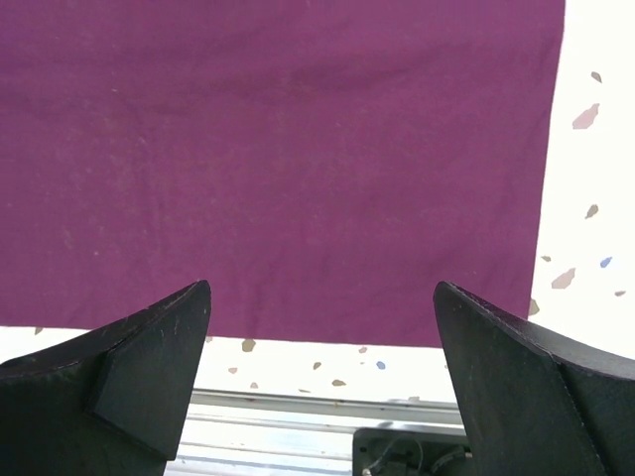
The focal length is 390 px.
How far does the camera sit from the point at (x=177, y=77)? Along the camera's viewing axis, the point at (x=177, y=77) is 29.8 centimeters out.
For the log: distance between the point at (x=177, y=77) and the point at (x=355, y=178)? The distance separating the point at (x=177, y=77) and the point at (x=355, y=178) is roughly 15.8 centimeters.
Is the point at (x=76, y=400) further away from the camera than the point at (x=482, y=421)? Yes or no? no
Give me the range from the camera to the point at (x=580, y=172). The z-distance from the camera to the point at (x=580, y=172) is 28.0 centimeters.
